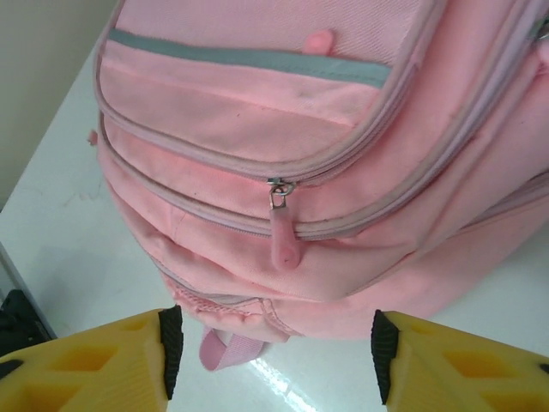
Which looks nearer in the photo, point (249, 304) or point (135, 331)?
point (135, 331)

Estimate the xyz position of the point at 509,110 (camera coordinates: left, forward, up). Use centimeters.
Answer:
(-10.2, 14.4, 4.1)

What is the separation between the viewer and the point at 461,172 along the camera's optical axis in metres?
0.146

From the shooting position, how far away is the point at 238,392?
0.263m

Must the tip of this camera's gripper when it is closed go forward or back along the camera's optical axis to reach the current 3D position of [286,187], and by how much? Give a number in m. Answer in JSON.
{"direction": "forward", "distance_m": 0.062}

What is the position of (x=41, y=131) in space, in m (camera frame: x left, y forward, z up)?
(0.392, 0.566, 0.126)

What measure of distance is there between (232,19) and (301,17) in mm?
44

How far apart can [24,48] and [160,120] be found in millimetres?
478

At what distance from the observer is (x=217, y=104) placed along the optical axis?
17.7 centimetres

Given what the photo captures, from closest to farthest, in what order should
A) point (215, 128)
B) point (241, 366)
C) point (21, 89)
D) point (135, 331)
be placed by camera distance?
point (135, 331)
point (215, 128)
point (241, 366)
point (21, 89)

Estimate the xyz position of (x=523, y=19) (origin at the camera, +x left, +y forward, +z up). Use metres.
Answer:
(-0.104, 0.139, 0.078)

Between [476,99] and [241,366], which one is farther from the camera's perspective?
[241,366]

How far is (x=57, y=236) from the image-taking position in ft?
1.436

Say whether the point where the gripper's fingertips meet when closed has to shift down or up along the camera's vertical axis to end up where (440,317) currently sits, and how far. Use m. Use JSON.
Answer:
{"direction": "down", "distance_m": 0.037}

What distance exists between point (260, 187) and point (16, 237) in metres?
0.493

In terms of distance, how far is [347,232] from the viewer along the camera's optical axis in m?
0.159

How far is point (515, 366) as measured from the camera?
0.063 meters

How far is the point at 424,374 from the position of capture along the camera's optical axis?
6.4 cm

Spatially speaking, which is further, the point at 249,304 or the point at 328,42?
the point at 249,304

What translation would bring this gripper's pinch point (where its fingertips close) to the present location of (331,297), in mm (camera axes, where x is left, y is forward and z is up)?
(-26, 62, -9)

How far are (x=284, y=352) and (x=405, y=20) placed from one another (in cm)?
22.5

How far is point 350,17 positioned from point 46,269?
0.460 meters

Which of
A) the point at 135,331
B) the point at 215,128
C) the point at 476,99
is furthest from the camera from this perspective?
the point at 215,128

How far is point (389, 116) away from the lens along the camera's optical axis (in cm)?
13.9

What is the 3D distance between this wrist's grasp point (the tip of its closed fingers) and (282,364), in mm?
180

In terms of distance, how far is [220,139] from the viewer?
6.68 inches

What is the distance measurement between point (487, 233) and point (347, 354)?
12.2 cm
